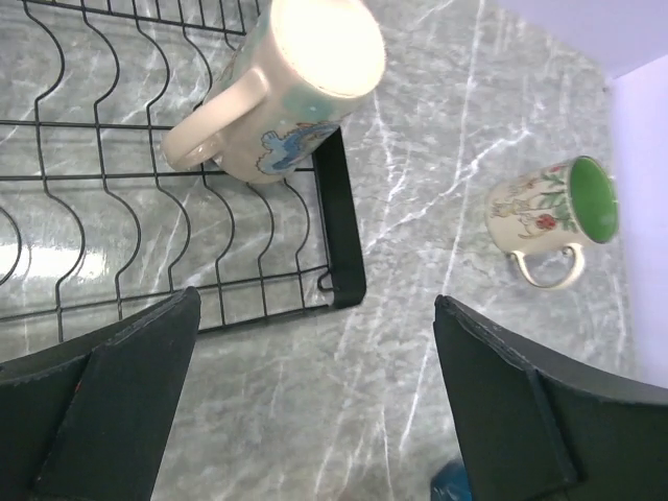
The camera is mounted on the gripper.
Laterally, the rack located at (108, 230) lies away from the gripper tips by 0.165 m to the left.
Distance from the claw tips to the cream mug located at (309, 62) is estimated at 0.138 m.
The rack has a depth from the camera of 0.306 m.
